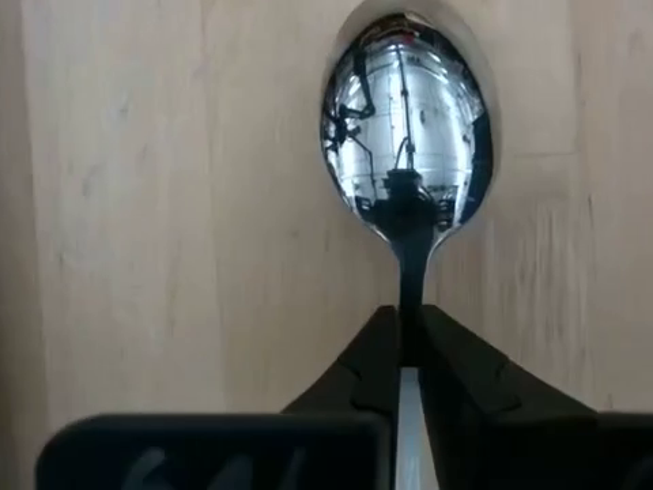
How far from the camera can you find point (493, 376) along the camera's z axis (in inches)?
2.60

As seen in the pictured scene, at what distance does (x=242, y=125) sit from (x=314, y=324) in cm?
5.6

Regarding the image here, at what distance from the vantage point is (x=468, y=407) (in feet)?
0.21

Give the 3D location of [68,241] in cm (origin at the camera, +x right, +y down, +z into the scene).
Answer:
(-6.8, -0.1, 12.3)

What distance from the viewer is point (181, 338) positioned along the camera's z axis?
120 mm

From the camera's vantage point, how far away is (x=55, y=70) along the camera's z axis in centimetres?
12.3

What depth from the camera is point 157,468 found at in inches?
1.46

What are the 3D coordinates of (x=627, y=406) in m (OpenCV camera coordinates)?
(0.080, 0.043, 0.109)

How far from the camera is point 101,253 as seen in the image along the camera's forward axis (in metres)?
0.12

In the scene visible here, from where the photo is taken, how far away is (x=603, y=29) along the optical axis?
0.362ft

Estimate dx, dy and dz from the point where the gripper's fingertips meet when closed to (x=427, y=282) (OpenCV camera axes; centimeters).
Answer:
(0.7, -0.9, 0.6)

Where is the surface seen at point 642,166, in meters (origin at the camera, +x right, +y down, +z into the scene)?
(0.084, -0.021, 0.109)

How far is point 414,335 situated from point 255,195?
0.06m

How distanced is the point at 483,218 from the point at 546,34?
0.05 metres

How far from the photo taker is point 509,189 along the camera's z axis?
0.11 m

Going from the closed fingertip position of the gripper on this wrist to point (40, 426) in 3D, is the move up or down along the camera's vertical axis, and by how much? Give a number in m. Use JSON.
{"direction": "down", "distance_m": 0.030}

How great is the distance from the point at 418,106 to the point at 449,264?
41 mm

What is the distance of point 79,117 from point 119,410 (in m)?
0.08

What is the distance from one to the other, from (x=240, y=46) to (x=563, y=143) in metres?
0.09

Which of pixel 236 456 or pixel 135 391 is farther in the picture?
pixel 135 391

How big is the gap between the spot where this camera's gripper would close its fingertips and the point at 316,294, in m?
0.02

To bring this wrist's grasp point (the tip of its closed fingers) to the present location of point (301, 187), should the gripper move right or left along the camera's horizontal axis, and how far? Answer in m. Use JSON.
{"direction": "left", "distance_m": 0.026}

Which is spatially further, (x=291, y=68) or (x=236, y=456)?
(x=291, y=68)

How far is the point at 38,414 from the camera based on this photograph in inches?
4.83
